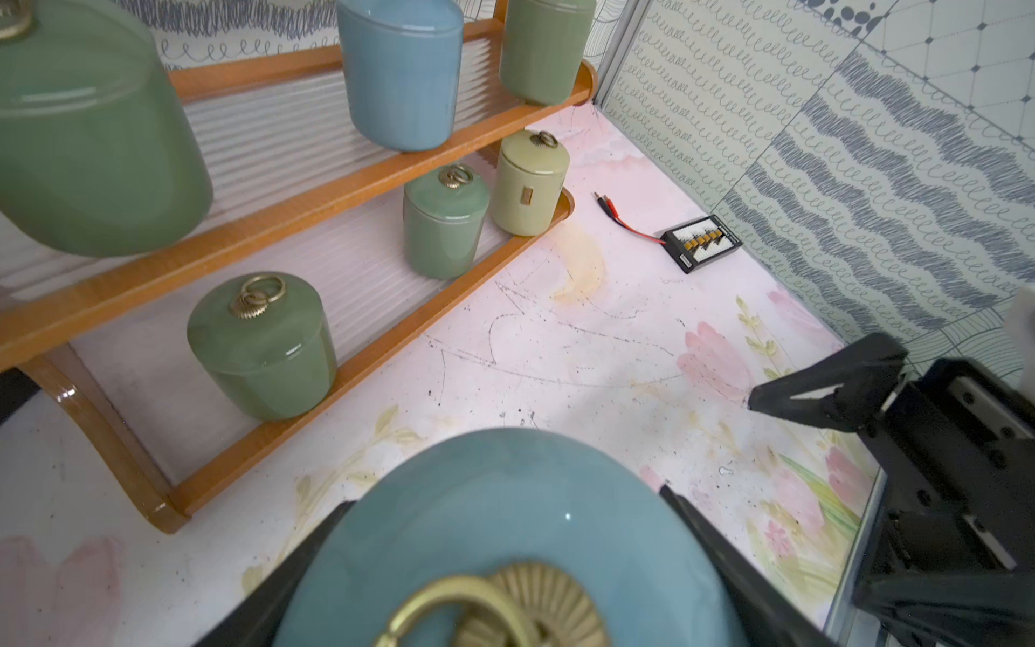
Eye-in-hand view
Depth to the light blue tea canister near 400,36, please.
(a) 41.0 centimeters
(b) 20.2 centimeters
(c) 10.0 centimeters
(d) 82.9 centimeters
(b)

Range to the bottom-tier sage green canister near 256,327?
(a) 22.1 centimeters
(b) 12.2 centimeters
(a)

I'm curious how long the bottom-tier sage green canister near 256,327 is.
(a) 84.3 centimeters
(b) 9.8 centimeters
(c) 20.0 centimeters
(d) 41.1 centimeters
(b)

